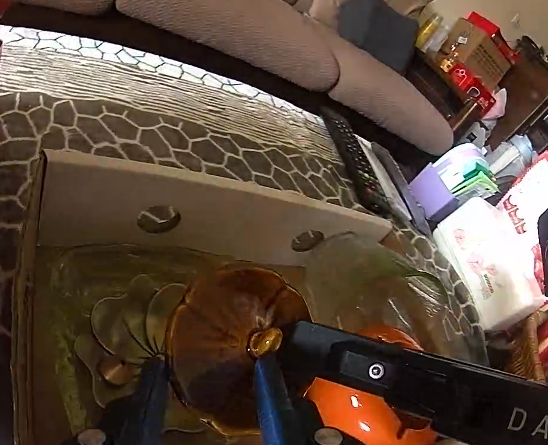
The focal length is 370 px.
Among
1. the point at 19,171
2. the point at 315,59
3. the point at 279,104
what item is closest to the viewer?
the point at 19,171

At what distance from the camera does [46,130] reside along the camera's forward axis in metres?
0.235

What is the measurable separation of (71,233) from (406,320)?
0.205 m

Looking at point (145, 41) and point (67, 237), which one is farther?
point (145, 41)

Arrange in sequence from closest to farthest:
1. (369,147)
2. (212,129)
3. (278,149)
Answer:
(212,129) → (278,149) → (369,147)

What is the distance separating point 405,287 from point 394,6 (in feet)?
4.991

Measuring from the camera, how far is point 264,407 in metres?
0.094

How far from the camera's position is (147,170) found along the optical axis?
0.171 m

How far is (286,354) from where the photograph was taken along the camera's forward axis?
131 mm

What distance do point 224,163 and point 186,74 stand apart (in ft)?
0.510

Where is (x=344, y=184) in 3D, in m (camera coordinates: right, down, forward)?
(0.083, -0.046, 0.428)

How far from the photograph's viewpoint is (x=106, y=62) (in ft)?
1.106

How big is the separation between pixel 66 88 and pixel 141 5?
58.2 cm

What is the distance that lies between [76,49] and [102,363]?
34.2 centimetres

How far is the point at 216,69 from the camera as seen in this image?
2.885 ft

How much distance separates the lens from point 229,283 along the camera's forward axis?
0.431 ft

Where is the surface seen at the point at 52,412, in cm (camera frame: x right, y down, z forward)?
(-9.9, 8.4, 12.7)

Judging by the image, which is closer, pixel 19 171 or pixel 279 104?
pixel 19 171

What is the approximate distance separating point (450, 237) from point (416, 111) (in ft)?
2.893

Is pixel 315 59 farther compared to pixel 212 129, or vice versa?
pixel 315 59

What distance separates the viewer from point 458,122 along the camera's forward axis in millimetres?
1314

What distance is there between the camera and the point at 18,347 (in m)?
0.094

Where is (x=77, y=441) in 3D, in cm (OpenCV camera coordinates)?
(-4.4, 4.9, 6.4)
